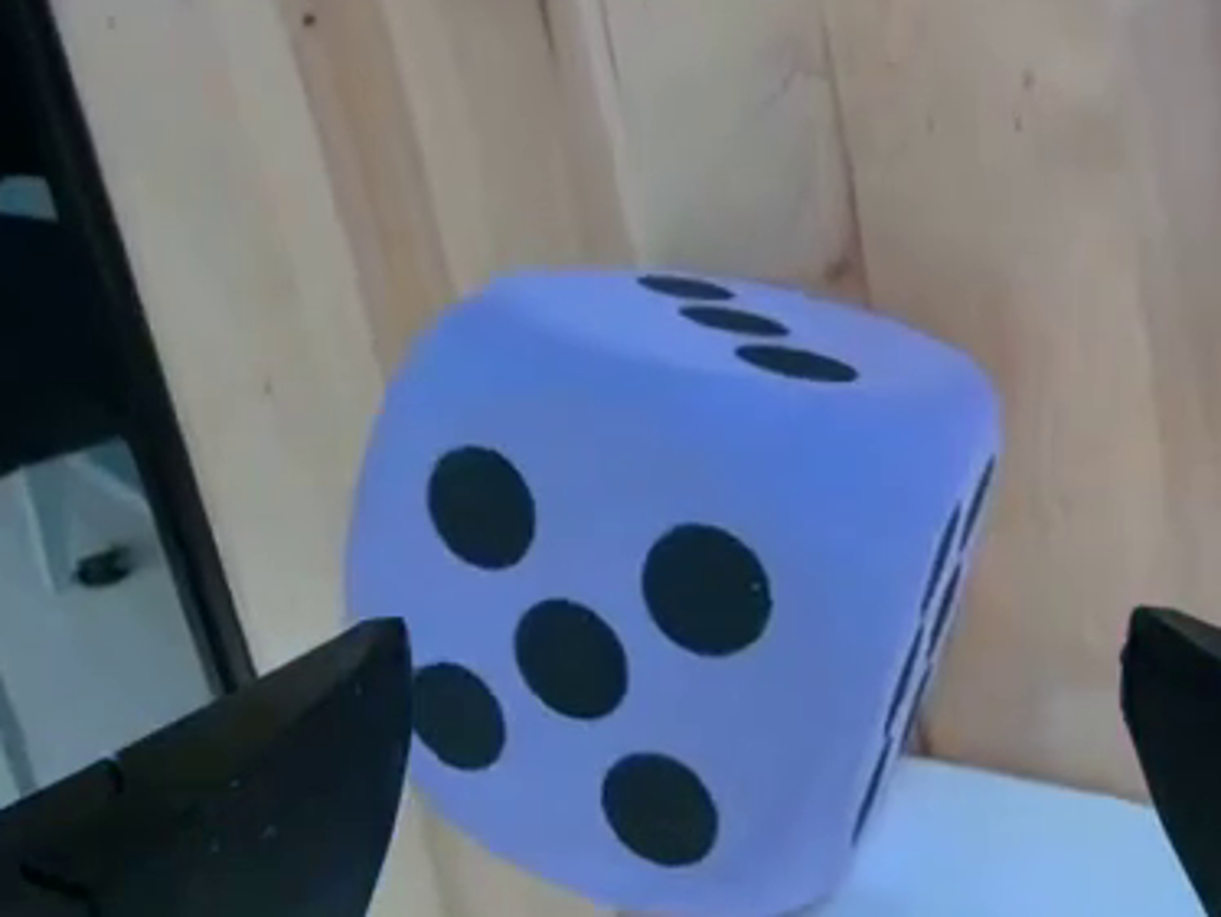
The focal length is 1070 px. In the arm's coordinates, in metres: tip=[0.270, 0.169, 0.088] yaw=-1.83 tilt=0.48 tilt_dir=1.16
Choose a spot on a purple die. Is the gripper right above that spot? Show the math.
Purple die: pixel (680, 455)
Going straight down, the gripper lands at: (853, 613)
Gap right in the picture ≈ -0.021 m
Gap up in the picture ≈ 0.017 m
Picture right, in the arm's axes = (cos(yaw), sin(yaw)) = (cos(-1.83), sin(-1.83)) = (-0.256, -0.967)
Picture up, in the arm's axes = (-sin(yaw), cos(yaw)) = (0.967, -0.256)
Move = gap right * picture right + gap up * picture up = -0.021 * (-0.256, -0.967) + 0.017 * (0.967, -0.256) = (0.022, 0.016) m
Target = tip + move = (0.270, 0.169) + (0.022, 0.016) = (0.292, 0.185) m
Length of the move = sqrt(0.022^2 + 0.016^2) = 0.027 m
Lined up (within 0.02 m)? 0.027 >= 0.02, so no
